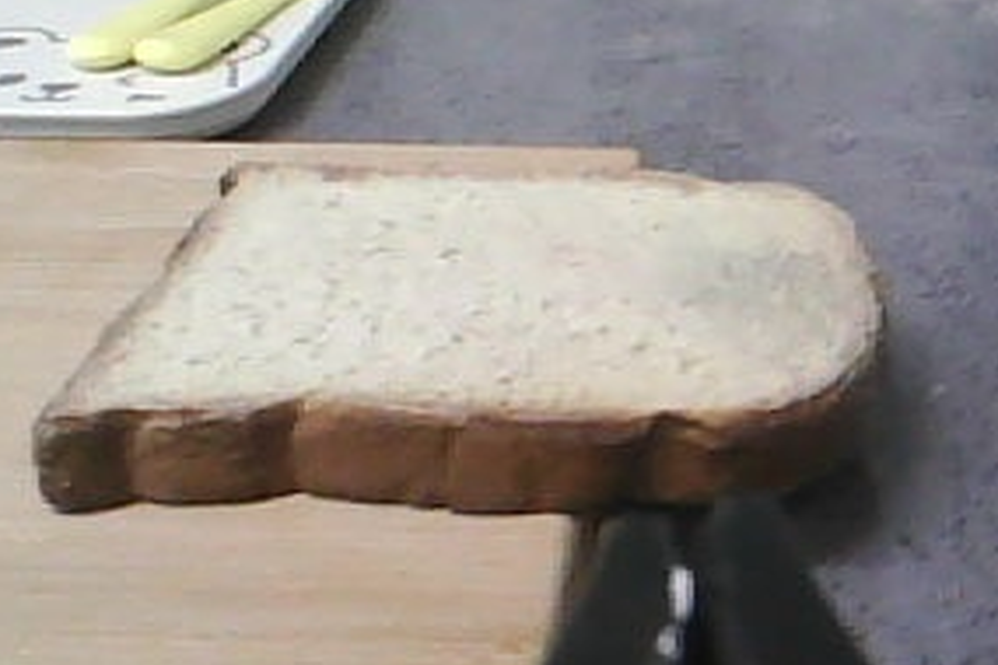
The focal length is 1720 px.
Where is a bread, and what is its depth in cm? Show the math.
Location: (642, 337)
Opposite edges: (103, 337), (877, 337)
Span in the image = 877 - 103 = 774 px
Physical span: about 13.7 cm
Distance from the camera = focal length * physical span / span in the image = 1720 * 13.7 / 774 = 30.4 cm
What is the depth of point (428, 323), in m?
0.311
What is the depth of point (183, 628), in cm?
25.7
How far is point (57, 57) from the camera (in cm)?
54.8
